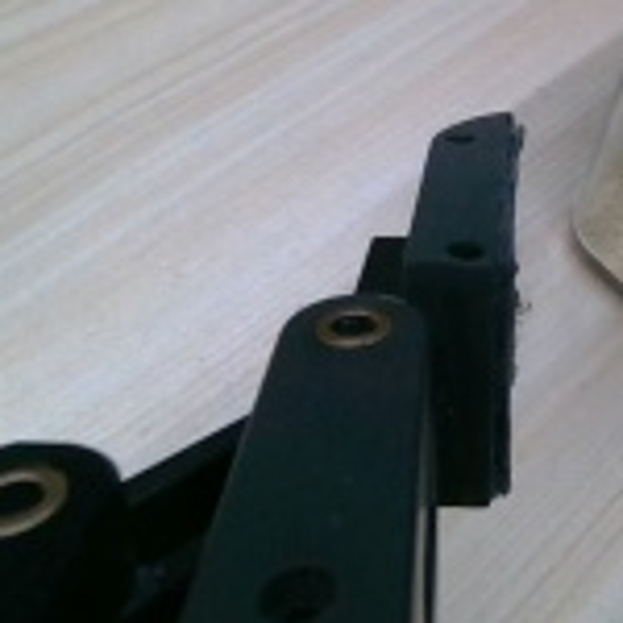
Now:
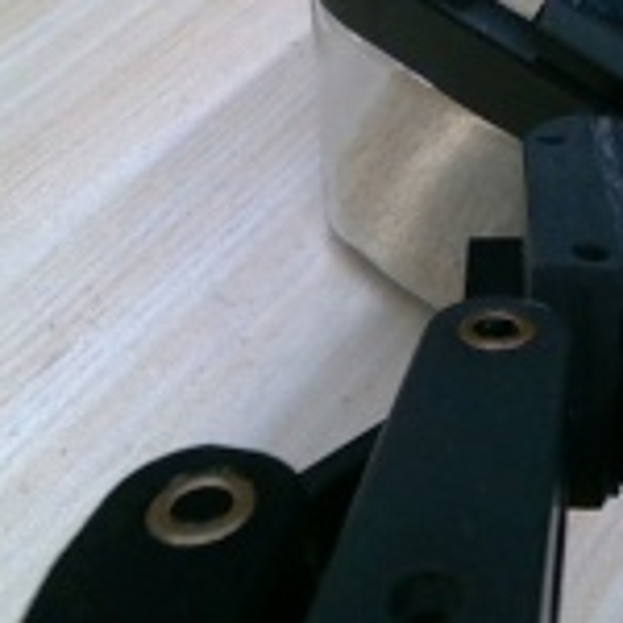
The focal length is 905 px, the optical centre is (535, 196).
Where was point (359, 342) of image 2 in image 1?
[591, 341]
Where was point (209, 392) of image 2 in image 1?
hidden
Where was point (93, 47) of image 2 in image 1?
[378, 71]
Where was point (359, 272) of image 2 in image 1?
[596, 281]
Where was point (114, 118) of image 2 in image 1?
[395, 130]
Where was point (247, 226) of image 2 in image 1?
hidden
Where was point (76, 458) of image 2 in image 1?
hidden
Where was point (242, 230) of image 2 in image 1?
hidden
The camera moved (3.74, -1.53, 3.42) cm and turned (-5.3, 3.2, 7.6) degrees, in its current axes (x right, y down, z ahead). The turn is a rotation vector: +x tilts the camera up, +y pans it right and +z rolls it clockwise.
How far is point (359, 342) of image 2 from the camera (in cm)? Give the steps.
In image 1: (591, 341)
Lens distortion: small
With the camera's turn undone = (591, 341) rotated by (5.3, -3.2, -7.6) degrees = (553, 251)
Shift in x = 553 − 359 = 194 px
Pixels from centre = 553 − 535 = 18 px
Depth = (focal length × move right − pixels from centre × move ahead) ÷ shift = (905 × 3.74 − 18 × 3.42) ÷ 194 = (3384.7 − 61.56) ÷ 194 = 3323.14 ÷ 194 = 17.1 cm
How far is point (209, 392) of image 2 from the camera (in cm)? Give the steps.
In image 1: hidden, so can't triangulate
Estimated depth ≈ 16.2 cm
